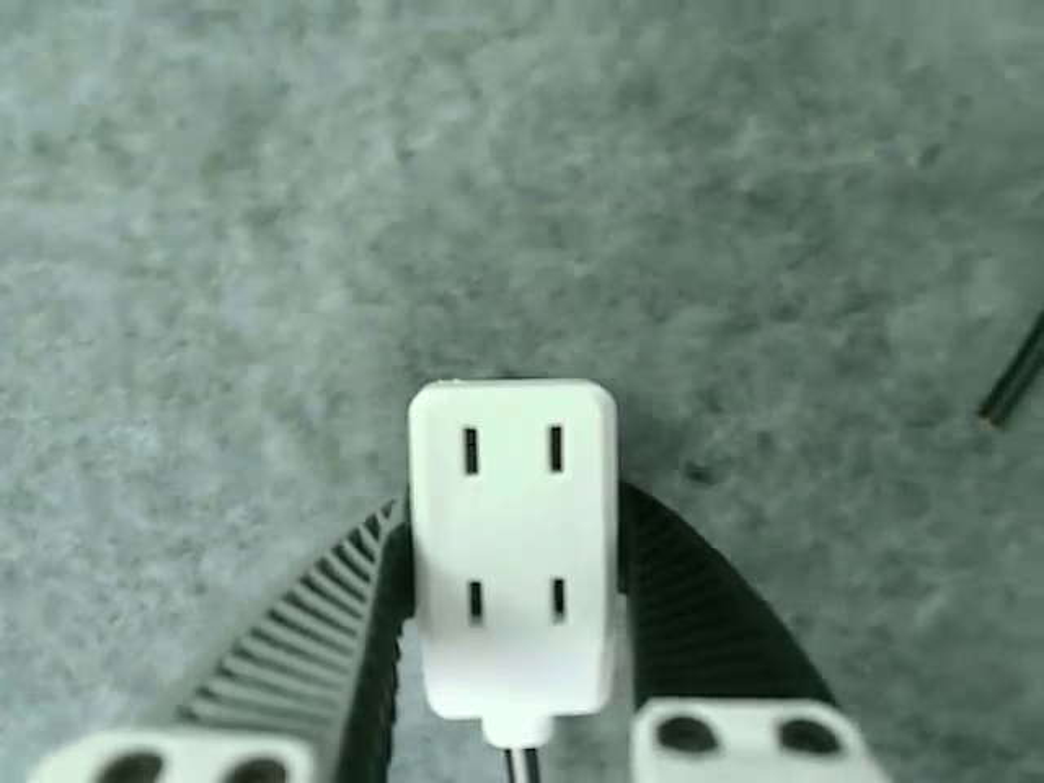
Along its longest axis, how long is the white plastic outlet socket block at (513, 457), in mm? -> About 53 mm.
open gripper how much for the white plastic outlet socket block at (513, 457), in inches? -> About 1.1 in.
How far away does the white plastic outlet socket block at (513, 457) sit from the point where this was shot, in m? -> About 0.100 m.
